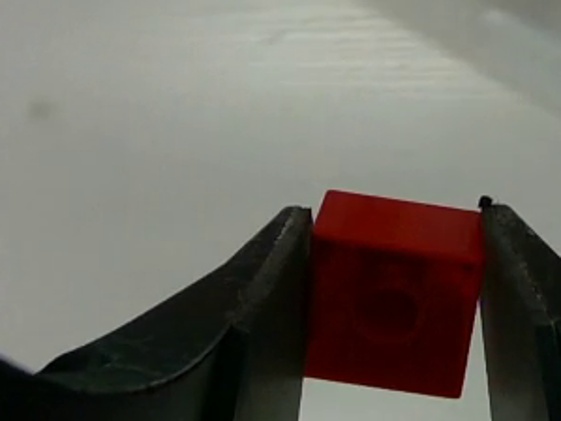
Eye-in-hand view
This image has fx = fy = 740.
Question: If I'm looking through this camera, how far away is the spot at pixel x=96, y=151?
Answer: It's roughly 39.5 cm from the lens.

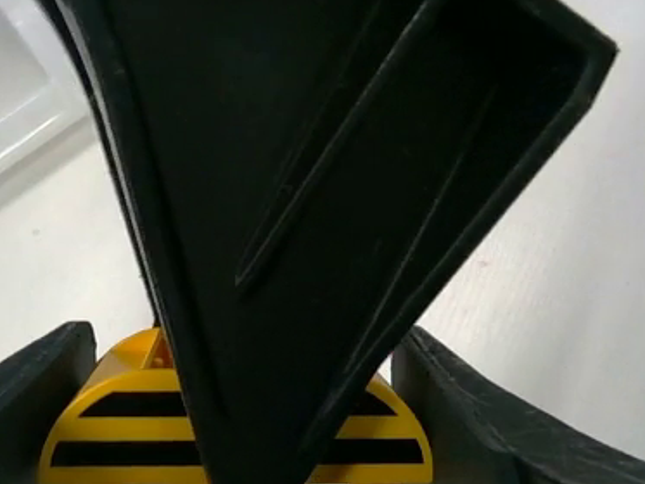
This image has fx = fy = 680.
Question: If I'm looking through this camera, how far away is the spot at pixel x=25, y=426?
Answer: It's roughly 10.2 cm from the lens.

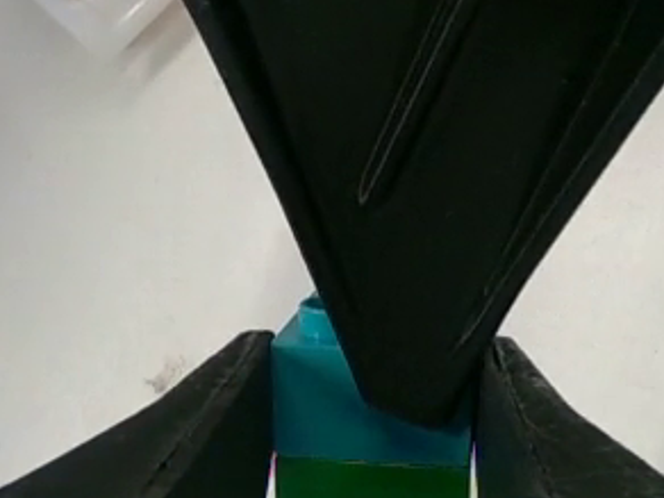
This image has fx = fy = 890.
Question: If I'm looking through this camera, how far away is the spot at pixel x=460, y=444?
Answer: It's roughly 13.2 cm from the lens.

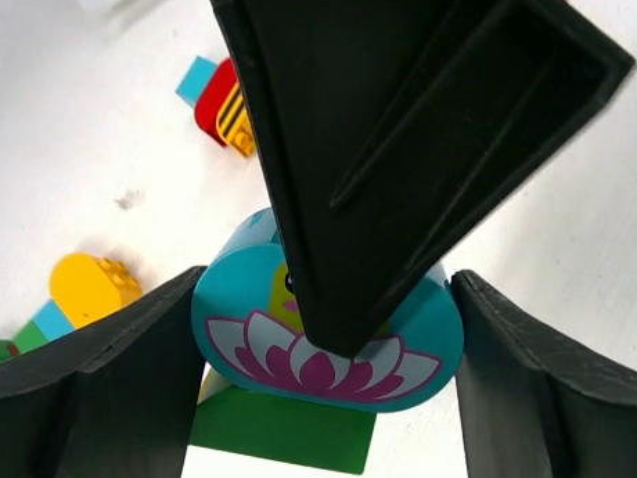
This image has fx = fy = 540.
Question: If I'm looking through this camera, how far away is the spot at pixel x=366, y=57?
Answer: It's roughly 9.1 cm from the lens.

